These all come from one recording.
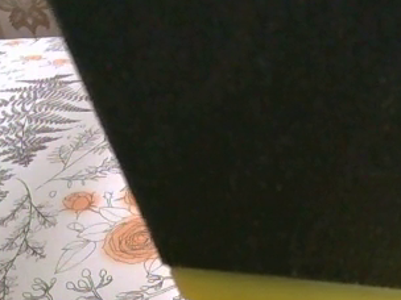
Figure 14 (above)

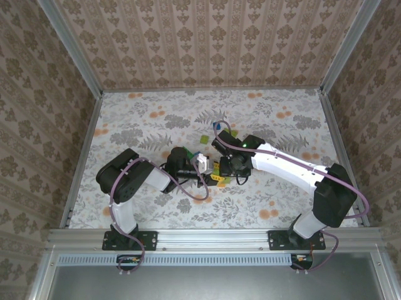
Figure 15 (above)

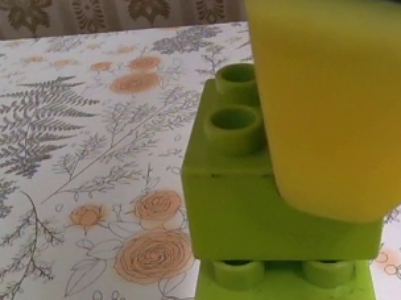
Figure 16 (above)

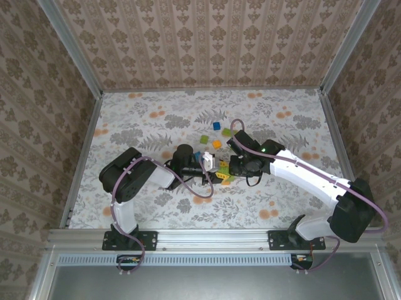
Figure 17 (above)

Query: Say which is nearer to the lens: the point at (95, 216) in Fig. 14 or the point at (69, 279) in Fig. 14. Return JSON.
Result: {"estimate": "point at (69, 279) in Fig. 14"}
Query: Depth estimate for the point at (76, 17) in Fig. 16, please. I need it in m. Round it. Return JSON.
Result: {"estimate_m": 0.64}
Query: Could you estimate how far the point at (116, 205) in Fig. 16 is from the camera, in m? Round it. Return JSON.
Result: {"estimate_m": 0.30}
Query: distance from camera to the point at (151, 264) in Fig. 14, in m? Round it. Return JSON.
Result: {"estimate_m": 0.25}
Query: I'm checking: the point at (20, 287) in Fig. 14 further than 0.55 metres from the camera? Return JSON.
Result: {"estimate": false}
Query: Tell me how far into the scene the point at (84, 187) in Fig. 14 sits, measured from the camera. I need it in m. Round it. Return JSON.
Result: {"estimate_m": 0.32}
